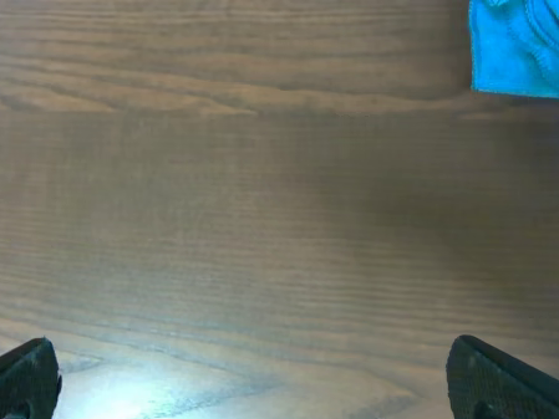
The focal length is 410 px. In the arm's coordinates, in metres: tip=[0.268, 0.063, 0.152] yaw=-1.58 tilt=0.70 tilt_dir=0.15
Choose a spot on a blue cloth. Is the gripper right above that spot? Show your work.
Blue cloth: at (558, 49)
Where the gripper would land: (282, 346)
Gap right in the picture ≈ 0.176 m
Gap up in the picture ≈ 0.182 m
Picture right, in the arm's axes = (cos(yaw), sin(yaw)) = (cos(-1.58), sin(-1.58)) = (-0.009, -1.000)
Picture up, in the arm's axes = (-sin(yaw), cos(yaw)) = (1.000, -0.009)
Move = gap right × picture right + gap up × picture up = 0.176 × (-0.009, -1.000) + 0.182 × (1.000, -0.009) = (0.180, -0.178) m
Target = tip + move = (0.268, 0.063) + (0.180, -0.178) = (0.448, -0.115) m
Distance to move = √(0.180² + (-0.178)²) = 0.253 m
Lined up (within 0.02 m)? 0.253 ≥ 0.02, so no
